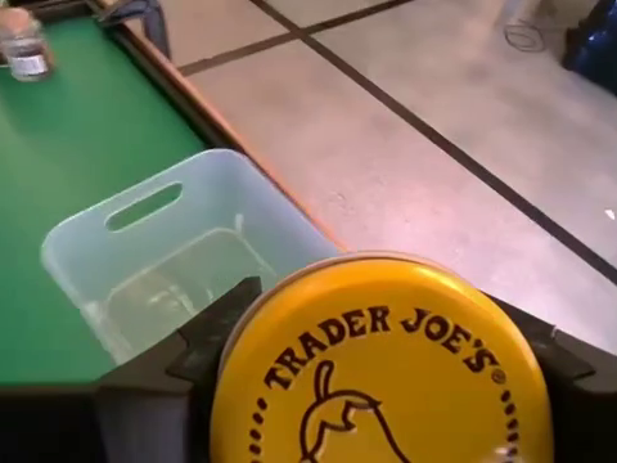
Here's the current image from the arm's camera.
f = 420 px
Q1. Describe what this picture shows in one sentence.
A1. A gripper holds a jar with a printed Trader Joe's lid near an empty translucent plastic bin on a table, with a tiled floor beyond.

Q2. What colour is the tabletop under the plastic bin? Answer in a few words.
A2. It is green.

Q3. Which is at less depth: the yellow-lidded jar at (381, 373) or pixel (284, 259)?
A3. yellow-lidded jar at (381, 373)

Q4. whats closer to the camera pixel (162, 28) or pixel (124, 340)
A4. pixel (124, 340)

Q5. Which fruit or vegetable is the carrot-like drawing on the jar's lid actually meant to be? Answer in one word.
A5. Eggplant

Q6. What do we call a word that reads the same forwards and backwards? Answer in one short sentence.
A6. It is called a palindrome.

